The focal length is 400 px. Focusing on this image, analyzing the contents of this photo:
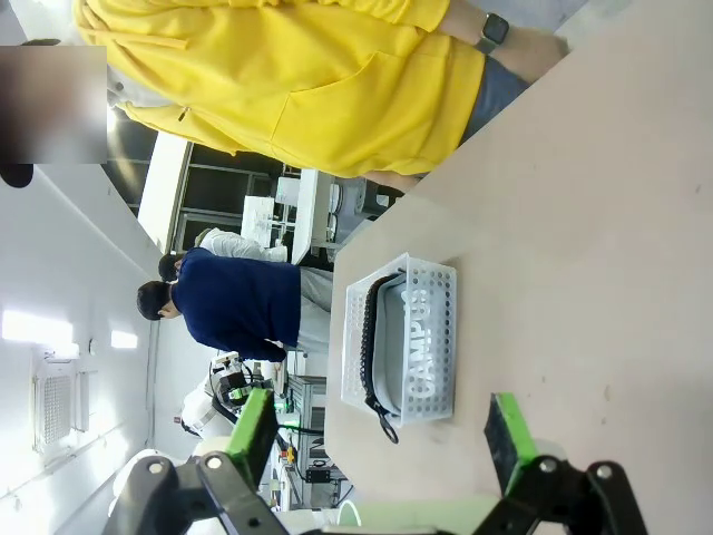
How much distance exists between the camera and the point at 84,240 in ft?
9.241

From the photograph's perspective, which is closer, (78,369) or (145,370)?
(78,369)

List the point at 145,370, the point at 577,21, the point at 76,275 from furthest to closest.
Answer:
the point at 145,370 > the point at 76,275 > the point at 577,21

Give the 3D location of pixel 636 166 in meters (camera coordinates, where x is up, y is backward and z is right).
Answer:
(0.084, -0.248, 0.213)

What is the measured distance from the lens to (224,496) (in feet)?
0.274

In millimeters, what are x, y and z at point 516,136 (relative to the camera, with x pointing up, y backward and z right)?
(156, -408, 177)

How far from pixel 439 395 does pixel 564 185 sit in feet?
0.933

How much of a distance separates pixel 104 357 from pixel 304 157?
12.464 ft

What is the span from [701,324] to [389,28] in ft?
1.675

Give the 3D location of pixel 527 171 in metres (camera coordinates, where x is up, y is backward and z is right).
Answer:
(0.110, -0.387, 0.177)

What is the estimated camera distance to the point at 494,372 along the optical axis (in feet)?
1.341

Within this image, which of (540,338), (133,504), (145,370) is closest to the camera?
(133,504)

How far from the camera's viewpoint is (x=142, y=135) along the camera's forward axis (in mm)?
5056

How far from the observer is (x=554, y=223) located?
1.121ft

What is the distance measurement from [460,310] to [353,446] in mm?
513

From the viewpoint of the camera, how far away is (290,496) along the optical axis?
2.196m

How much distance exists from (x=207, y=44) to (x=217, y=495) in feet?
1.832

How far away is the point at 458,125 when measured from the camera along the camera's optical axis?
61.3 centimetres

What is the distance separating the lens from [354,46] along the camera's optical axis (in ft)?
1.643

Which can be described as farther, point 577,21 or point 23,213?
point 23,213

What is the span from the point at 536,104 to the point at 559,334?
23.9cm

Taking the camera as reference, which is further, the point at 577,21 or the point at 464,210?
the point at 577,21

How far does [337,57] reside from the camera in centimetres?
50.3
